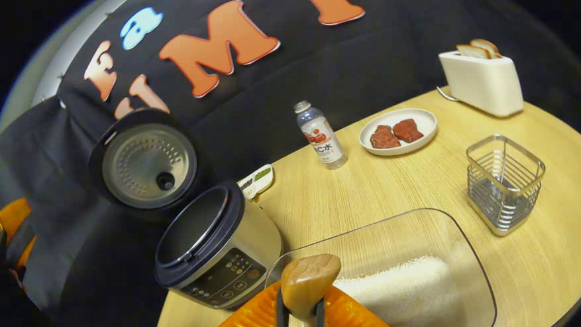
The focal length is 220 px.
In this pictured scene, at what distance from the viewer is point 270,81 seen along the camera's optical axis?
662 millimetres

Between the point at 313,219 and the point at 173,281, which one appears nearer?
the point at 173,281

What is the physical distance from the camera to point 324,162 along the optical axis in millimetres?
523

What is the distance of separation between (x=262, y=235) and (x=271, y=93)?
0.547m

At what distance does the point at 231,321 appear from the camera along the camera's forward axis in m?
0.071

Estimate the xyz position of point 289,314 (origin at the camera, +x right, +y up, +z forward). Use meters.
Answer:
(-0.002, -0.090, 0.086)

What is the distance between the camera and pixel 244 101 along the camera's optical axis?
2.298ft

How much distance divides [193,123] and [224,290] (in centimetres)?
68.4

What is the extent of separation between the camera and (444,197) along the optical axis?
26.7cm

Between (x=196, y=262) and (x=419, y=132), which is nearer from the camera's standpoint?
(x=196, y=262)

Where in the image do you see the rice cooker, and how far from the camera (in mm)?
[217,248], 248 mm

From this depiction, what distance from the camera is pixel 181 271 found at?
0.237m

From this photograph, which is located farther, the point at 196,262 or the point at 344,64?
the point at 344,64

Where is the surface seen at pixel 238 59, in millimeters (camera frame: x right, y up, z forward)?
(-174, 397, 614)

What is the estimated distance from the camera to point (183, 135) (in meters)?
0.362

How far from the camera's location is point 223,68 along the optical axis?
2.070ft

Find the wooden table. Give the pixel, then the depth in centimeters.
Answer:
(403, 192), 33.5 centimeters

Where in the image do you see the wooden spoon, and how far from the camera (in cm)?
(309,278), 9.0 cm

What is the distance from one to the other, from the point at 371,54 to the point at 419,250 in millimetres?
661

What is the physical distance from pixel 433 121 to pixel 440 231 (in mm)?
337

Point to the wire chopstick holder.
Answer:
(504, 182)
